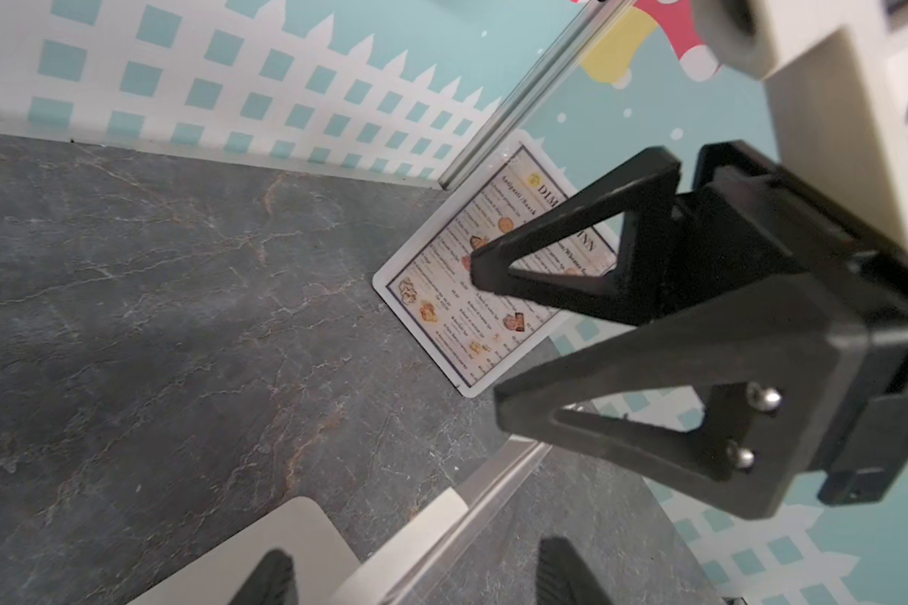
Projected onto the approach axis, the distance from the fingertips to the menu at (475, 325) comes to 0.396 meters.
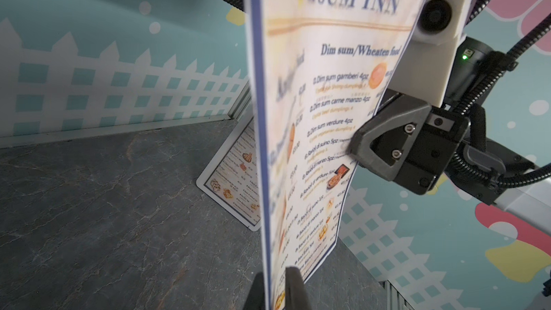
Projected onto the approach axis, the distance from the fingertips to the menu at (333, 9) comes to 0.041 meters.
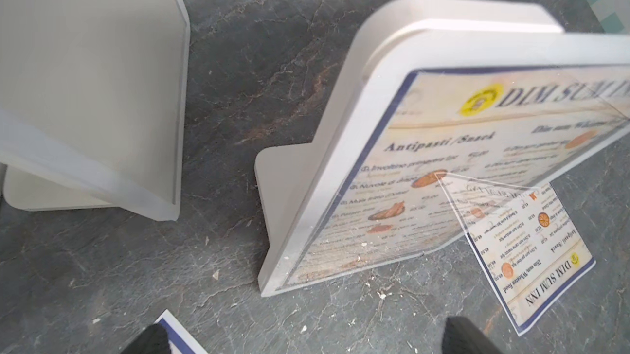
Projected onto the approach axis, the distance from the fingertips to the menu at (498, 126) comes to 0.046 meters.
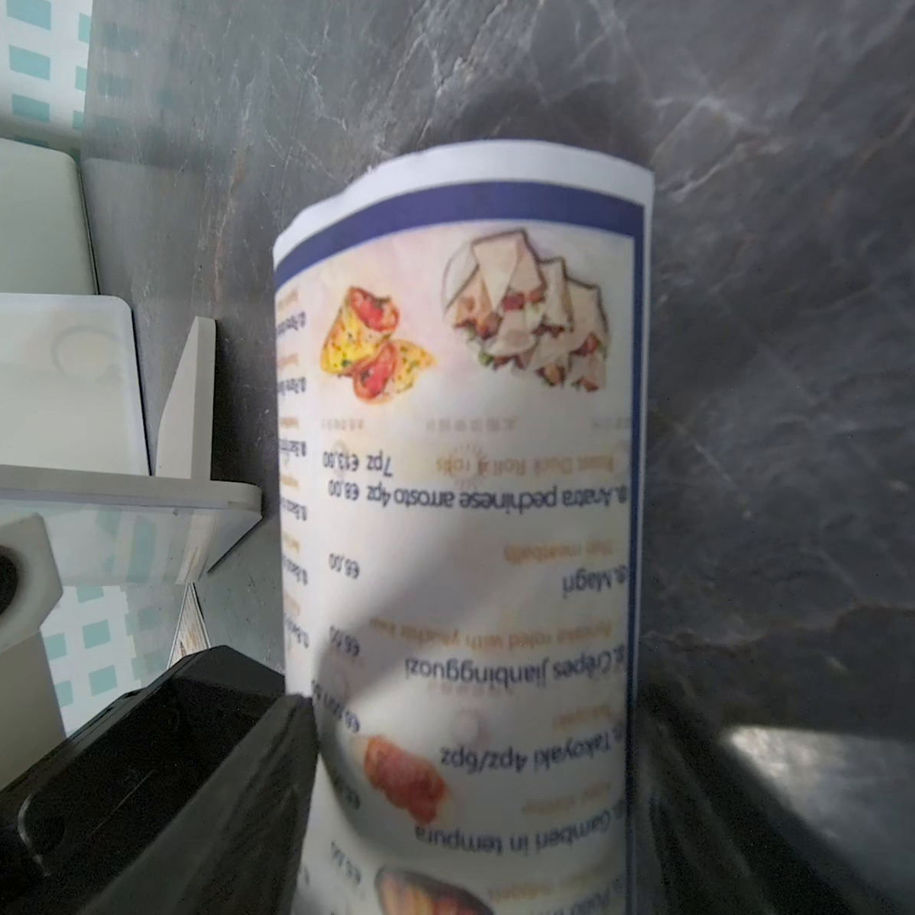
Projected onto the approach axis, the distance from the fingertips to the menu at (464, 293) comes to 0.014 meters.
